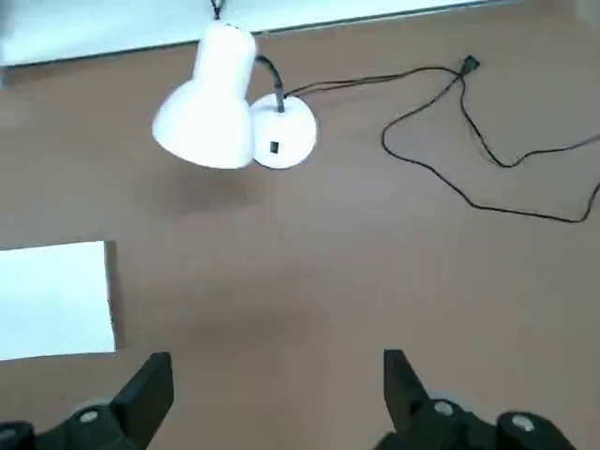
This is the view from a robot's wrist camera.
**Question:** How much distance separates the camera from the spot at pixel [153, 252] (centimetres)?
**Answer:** It's 69.3 cm away.

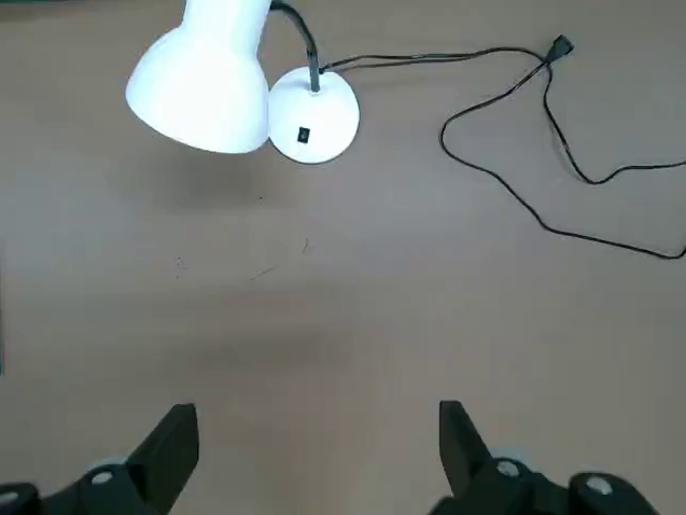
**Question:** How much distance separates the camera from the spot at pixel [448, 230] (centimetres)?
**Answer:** It's 62.0 cm away.

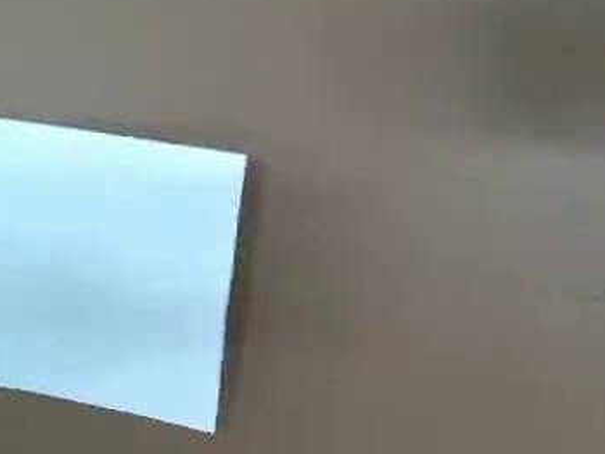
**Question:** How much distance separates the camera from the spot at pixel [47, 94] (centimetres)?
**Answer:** It's 49.6 cm away.

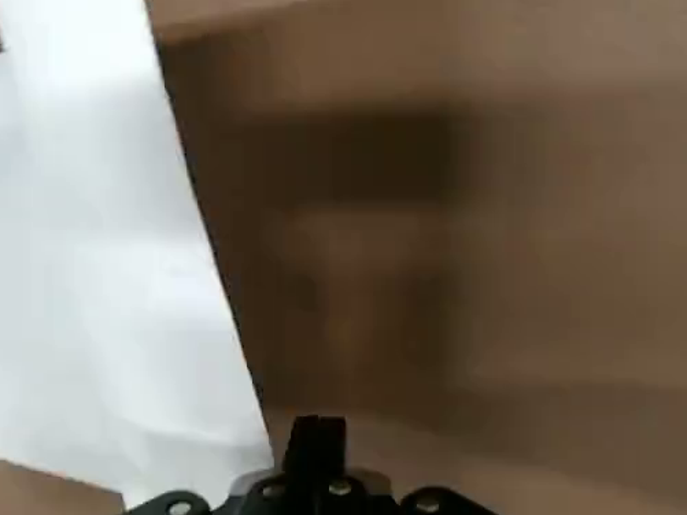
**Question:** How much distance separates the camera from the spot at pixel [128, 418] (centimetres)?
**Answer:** It's 16.8 cm away.

